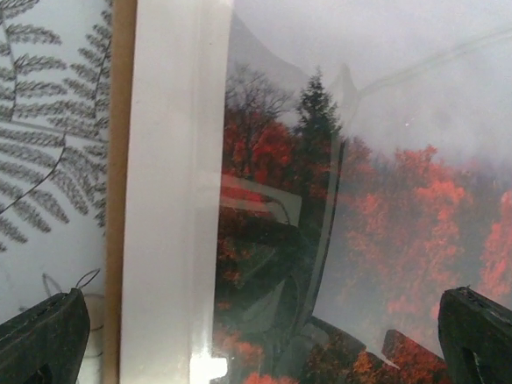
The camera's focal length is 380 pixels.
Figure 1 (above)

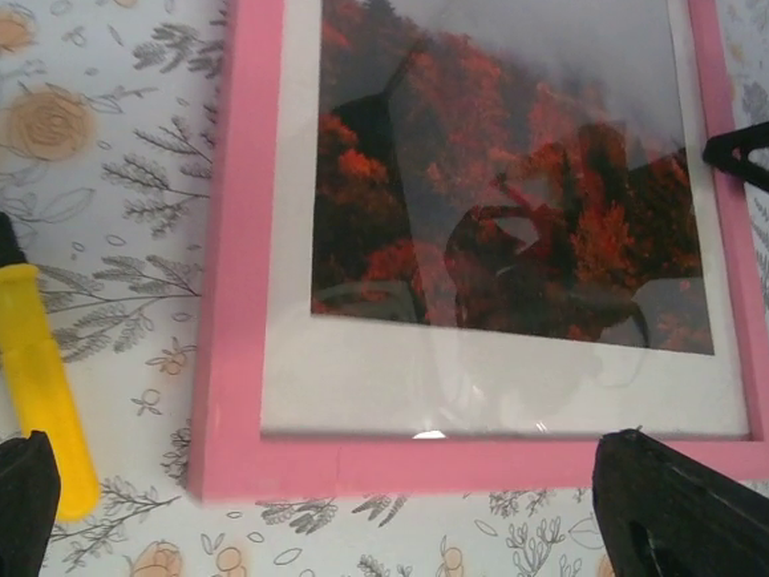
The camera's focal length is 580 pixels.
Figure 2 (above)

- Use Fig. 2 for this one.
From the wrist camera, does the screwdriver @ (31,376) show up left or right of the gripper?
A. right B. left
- B.
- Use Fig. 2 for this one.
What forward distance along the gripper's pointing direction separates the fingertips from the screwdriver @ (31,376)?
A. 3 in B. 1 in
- A.
